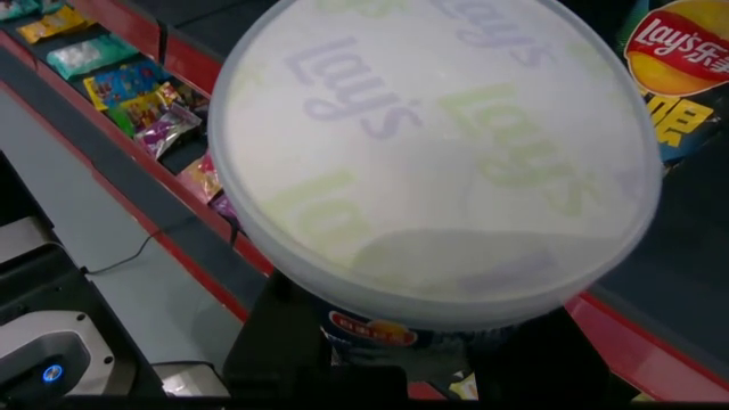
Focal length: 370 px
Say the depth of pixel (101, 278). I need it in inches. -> I'd say 47.9 inches.
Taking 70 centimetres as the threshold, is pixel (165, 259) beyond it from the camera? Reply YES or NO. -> YES
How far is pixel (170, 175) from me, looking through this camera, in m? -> Somewhere near 0.848 metres.
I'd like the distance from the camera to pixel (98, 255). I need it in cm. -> That's 125.3 centimetres.
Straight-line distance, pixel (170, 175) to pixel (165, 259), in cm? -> About 52.4 centimetres apart.
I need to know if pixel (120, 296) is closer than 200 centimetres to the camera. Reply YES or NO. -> YES
